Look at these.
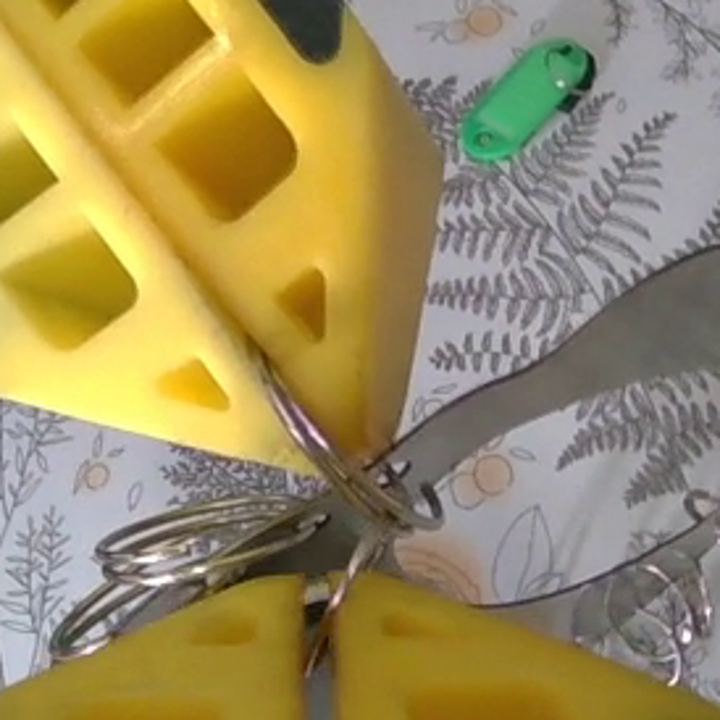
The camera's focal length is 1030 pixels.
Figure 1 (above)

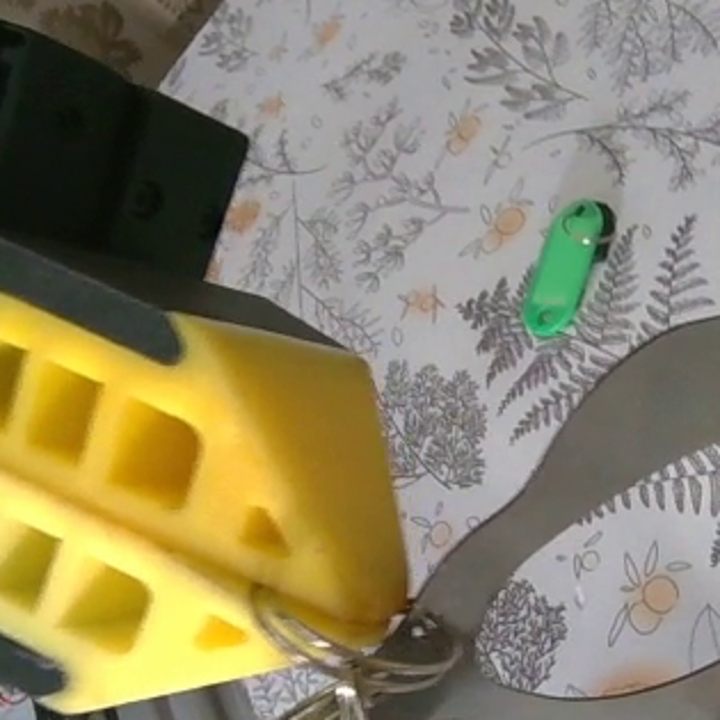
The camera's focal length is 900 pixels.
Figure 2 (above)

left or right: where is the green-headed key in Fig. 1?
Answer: right
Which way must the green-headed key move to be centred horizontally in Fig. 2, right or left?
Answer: left
